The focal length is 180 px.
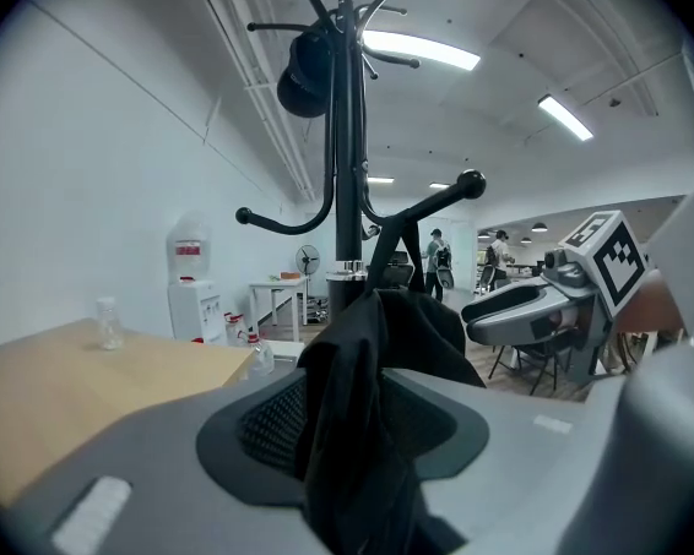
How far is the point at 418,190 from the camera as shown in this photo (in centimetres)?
457.4

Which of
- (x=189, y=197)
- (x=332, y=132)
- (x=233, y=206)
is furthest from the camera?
(x=233, y=206)

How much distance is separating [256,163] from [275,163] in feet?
2.780

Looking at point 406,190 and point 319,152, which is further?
point 406,190

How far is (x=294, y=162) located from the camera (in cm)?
279.9

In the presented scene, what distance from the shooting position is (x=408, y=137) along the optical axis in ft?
11.054

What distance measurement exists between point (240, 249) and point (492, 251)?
4.293 meters

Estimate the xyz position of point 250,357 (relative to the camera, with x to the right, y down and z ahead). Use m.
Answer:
(-0.268, 0.223, 0.454)

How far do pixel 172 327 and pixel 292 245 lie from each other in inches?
149.65

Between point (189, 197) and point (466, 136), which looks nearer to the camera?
point (189, 197)

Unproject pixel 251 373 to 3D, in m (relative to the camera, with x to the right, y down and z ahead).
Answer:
(-0.618, 0.624, 1.037)

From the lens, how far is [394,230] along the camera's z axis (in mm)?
134

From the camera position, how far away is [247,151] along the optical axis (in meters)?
2.012

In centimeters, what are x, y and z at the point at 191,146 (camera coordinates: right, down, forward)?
(-126.8, -110.5, 106.2)

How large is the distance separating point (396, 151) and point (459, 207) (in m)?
2.703

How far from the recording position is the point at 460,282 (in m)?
5.410

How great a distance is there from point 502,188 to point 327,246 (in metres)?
5.402

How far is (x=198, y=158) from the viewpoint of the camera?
1.175 meters

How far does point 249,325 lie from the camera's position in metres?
2.309

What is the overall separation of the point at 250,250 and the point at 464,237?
19.202 feet

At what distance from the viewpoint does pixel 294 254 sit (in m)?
4.829

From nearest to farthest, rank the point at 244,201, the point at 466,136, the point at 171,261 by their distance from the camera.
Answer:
the point at 171,261 → the point at 244,201 → the point at 466,136

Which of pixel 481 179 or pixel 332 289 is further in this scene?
pixel 332 289
